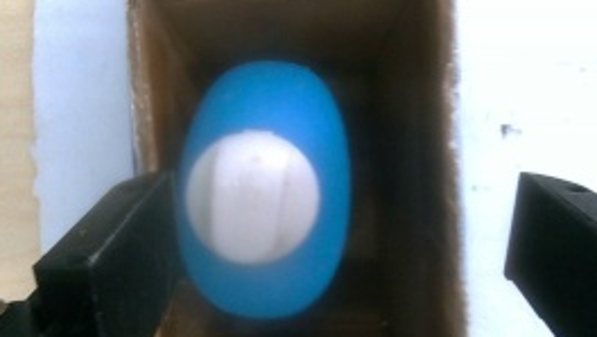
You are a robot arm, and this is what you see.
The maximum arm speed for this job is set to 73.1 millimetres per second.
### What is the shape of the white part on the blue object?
Round.

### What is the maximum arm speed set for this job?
The maximum arm speed is set to 73.1 millimetres per second.

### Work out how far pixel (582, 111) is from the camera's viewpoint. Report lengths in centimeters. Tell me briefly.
I'd say 31.7 centimeters.

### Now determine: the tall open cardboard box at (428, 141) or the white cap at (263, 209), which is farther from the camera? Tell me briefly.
The tall open cardboard box is the farther one.

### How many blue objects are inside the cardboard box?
One blue object.

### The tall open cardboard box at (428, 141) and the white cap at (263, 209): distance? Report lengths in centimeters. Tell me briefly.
Around 7.8 centimeters.

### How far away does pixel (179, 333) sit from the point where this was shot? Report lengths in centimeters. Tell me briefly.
16.9 centimeters or so.

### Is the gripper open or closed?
The gripper is open.

